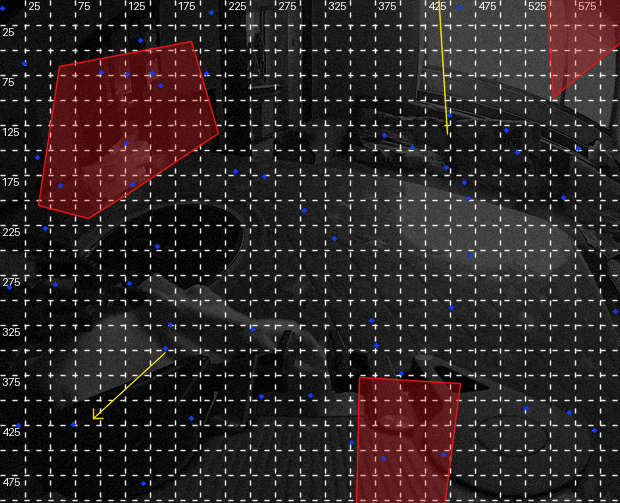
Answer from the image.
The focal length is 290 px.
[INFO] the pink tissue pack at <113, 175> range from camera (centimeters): 44.8
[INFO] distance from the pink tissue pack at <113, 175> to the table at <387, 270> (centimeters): 53.0
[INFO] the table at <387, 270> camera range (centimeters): 29.3
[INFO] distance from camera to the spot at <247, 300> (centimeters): 26.0
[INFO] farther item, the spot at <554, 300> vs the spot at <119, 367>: spot at <554, 300>
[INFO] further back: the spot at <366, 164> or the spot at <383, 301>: spot at <366, 164>
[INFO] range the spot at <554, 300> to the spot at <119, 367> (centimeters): 43.5
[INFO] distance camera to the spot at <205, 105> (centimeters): 223.1
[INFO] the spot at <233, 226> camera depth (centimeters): 37.1
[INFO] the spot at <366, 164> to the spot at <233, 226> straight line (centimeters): 136.0
